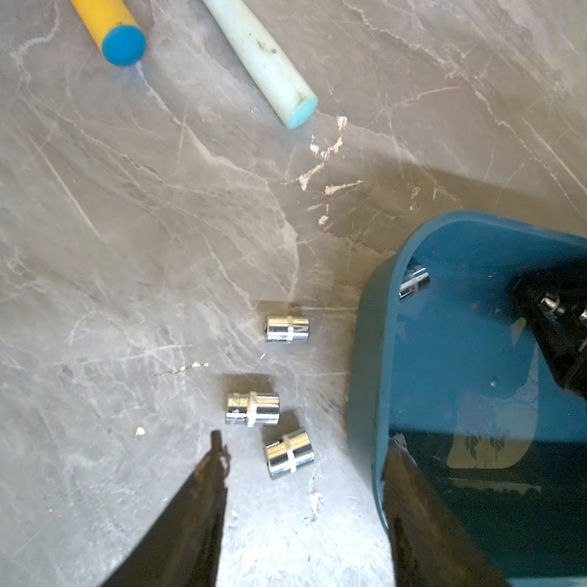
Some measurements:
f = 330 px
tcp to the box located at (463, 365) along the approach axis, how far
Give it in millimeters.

116 millimeters

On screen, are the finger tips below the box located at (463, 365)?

yes

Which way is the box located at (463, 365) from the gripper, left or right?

right

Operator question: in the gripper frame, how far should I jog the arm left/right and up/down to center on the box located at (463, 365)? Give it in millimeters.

right: 113 millimeters, down: 61 millimeters

